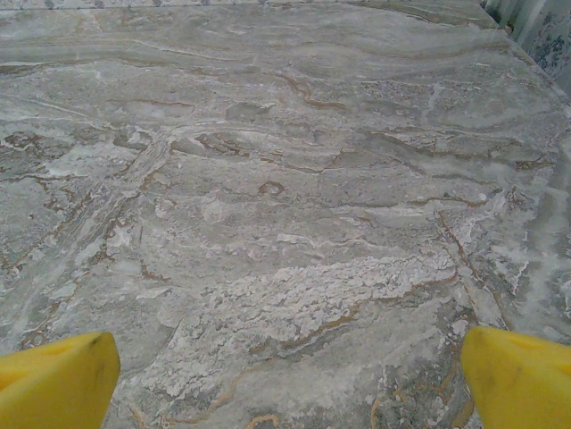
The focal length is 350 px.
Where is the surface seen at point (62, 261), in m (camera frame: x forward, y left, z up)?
(0.177, 0.115, -0.024)

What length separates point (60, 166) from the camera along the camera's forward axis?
219mm

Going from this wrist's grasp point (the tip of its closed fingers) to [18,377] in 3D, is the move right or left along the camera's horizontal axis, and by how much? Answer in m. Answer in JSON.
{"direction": "left", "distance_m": 0.056}

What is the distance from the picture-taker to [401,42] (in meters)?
0.319

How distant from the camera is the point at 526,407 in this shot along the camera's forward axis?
0.071 meters

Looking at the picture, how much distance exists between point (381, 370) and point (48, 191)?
0.679 feet

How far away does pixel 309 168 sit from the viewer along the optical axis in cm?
21.8

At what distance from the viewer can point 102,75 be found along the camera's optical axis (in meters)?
0.283

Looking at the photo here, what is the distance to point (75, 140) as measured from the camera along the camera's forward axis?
23.4 centimetres

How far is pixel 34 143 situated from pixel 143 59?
0.389ft

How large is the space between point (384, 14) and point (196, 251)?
0.321m

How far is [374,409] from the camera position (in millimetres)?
136

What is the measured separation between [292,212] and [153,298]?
84 mm

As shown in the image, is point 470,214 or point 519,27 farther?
point 519,27

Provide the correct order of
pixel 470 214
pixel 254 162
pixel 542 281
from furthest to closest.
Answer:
pixel 254 162 > pixel 470 214 > pixel 542 281

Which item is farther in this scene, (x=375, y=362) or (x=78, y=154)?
(x=78, y=154)

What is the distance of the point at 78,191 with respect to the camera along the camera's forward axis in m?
0.206

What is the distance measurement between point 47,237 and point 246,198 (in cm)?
10.9

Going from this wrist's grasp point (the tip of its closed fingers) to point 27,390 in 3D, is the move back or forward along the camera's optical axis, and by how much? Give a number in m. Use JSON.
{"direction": "back", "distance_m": 0.029}

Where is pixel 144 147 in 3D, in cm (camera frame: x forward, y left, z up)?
(23.0, 9.4, 4.4)

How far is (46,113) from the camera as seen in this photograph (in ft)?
0.827

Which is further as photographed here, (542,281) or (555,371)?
(542,281)

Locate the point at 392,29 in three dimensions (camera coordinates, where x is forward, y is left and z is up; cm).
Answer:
(33.5, -10.2, 17.9)

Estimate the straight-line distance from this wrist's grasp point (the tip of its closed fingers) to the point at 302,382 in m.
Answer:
0.059

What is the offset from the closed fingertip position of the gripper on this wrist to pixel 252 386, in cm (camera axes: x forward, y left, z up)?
(4.8, 1.5, -3.4)

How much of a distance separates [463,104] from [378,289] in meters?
0.175

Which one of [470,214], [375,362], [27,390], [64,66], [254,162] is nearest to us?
[27,390]
